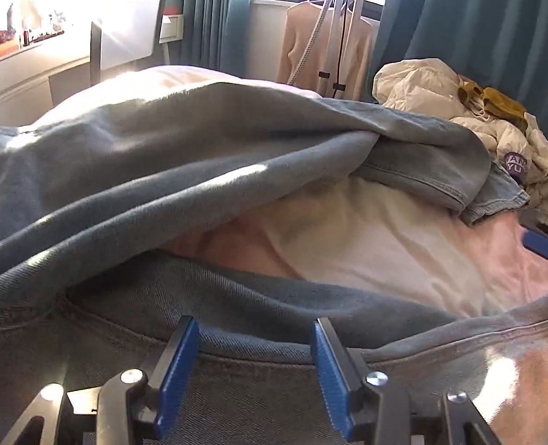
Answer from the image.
Is the surface at (227, 330) or the pink sheet at pixel (368, 240) the nearer one? the surface at (227, 330)
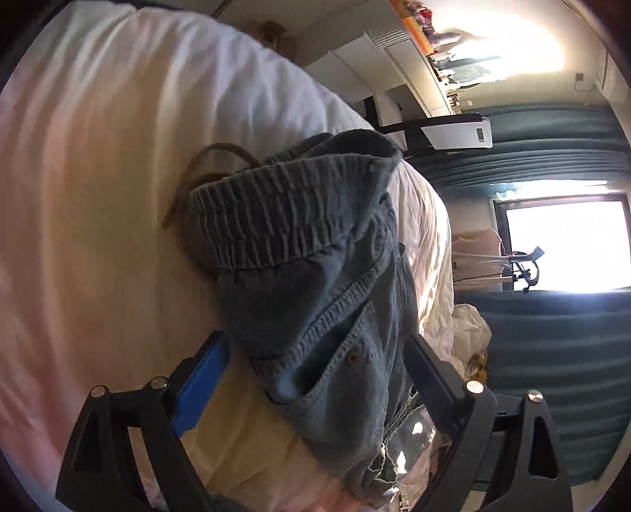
Is the surface at (457, 183) or the elastic waistband at pixel (276, 213) the nearer one? the elastic waistband at pixel (276, 213)
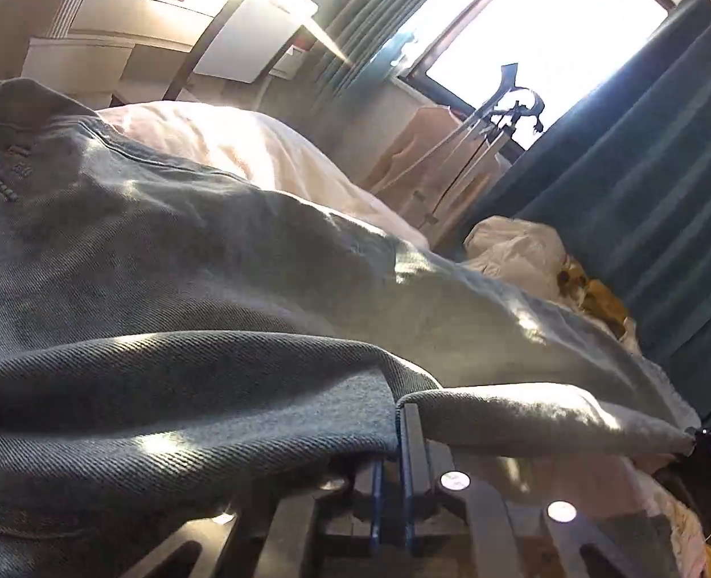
Is the surface at (547, 149) or the surface at (218, 212) the nearer one? the surface at (218, 212)
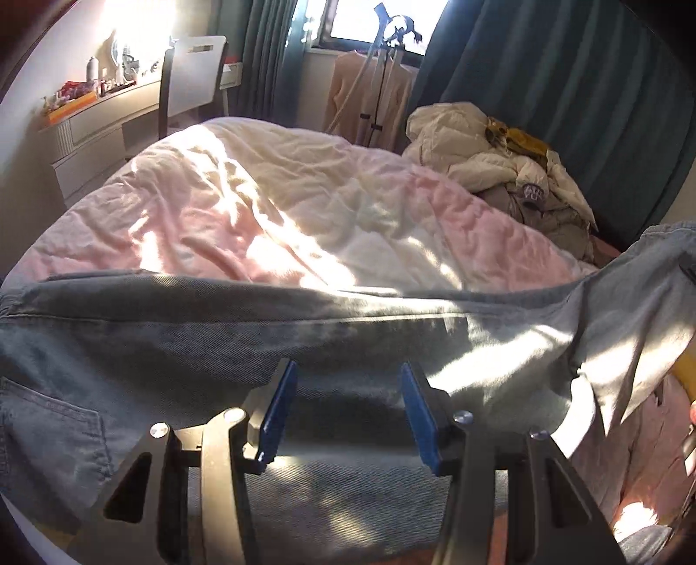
Is the jeans at pixel (217, 339) or the surface at (390, 178) the nearer one? the jeans at pixel (217, 339)
